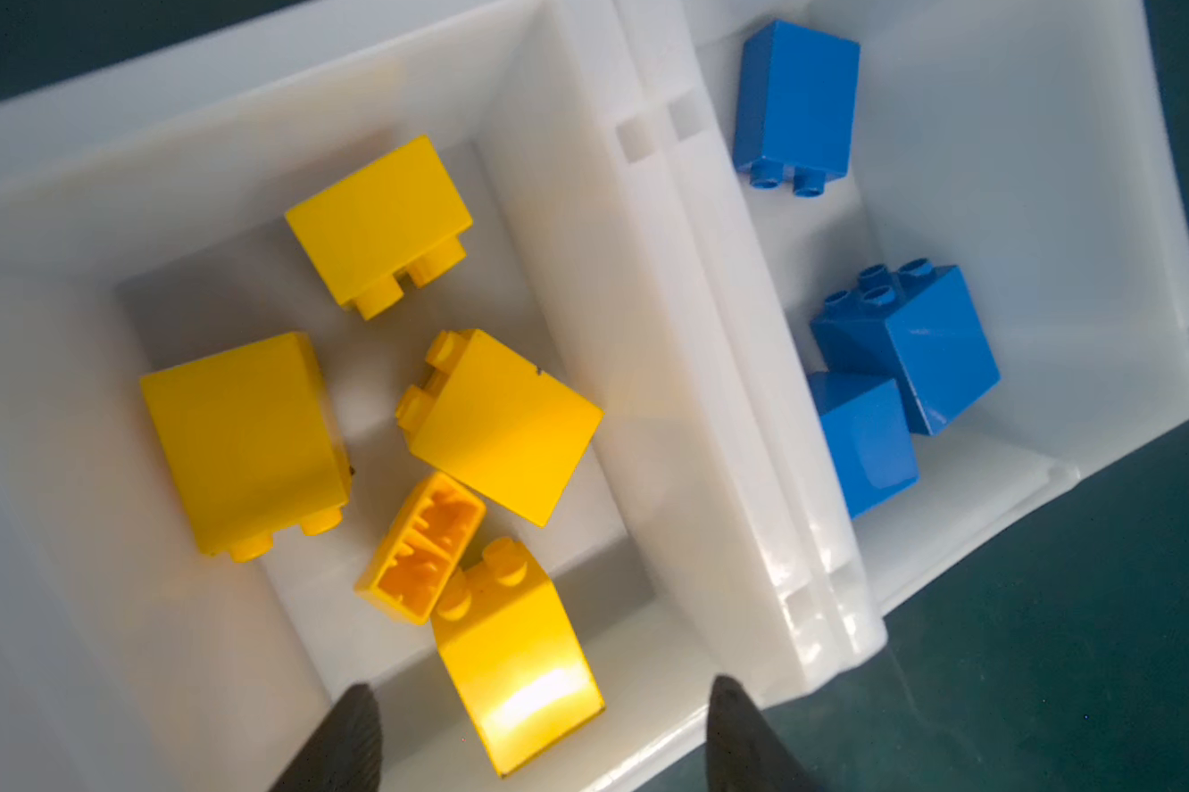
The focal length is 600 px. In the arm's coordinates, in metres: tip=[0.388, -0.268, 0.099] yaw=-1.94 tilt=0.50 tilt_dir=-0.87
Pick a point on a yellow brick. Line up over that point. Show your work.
Yellow brick: pixel (518, 662)
Spot straight below the gripper: (460, 519)
Gap right in the picture ≈ 0.010 m
Gap up in the picture ≈ -0.025 m
Picture right, in the arm's axes = (cos(yaw), sin(yaw)) = (cos(-1.94), sin(-1.94)) = (-0.361, -0.933)
Picture up, in the arm's axes = (-sin(yaw), cos(yaw)) = (0.933, -0.361)
Move = gap right × picture right + gap up × picture up = 0.010 × (-0.361, -0.933) + (-0.025) × (0.933, -0.361) = (-0.027, 0.000) m
Target = tip + move = (0.388, -0.268) + (-0.027, 0.000) = (0.361, -0.268) m
Distance to move = √((-0.027)² + 0.000²) = 0.027 m
Already lined up (within 0.02 m)? 0.027 ≥ 0.02, so no
